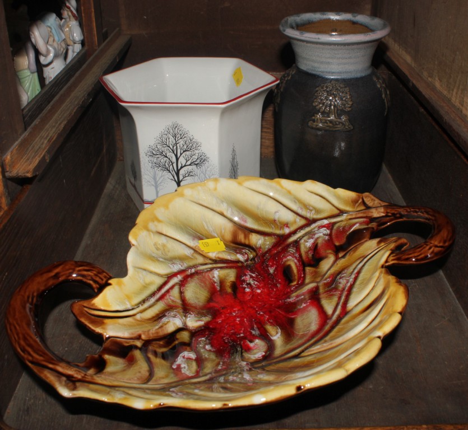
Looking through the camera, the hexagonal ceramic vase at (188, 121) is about 37.8 inches away.
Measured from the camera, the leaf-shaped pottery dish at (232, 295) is 33.6 inches away.
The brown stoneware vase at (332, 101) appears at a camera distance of 38.6 inches.
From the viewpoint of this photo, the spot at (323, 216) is 35.7 inches away.
